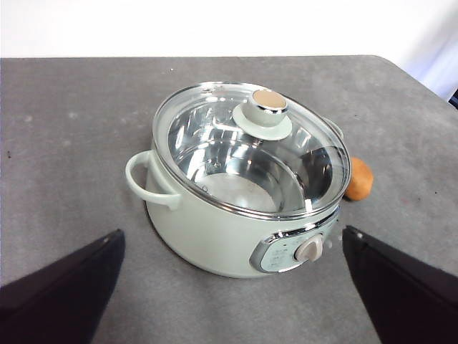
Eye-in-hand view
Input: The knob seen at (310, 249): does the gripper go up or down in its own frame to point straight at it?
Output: Down
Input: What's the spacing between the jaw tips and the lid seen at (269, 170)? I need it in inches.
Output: 14.2in
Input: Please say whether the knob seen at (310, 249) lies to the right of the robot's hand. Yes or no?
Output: Yes
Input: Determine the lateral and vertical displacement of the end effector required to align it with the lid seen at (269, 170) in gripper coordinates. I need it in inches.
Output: Right: 2.1in and down: 3.8in
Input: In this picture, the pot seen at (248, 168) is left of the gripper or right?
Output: Right
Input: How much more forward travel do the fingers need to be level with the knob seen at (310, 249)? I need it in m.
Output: 0.183m
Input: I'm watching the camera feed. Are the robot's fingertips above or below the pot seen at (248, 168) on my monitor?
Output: Below
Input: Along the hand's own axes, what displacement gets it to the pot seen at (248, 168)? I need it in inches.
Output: Right: 0.9in, down: 3.9in and forward: 14.2in
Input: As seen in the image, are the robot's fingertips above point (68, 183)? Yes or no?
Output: No
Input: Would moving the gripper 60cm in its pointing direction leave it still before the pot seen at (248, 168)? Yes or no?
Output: No
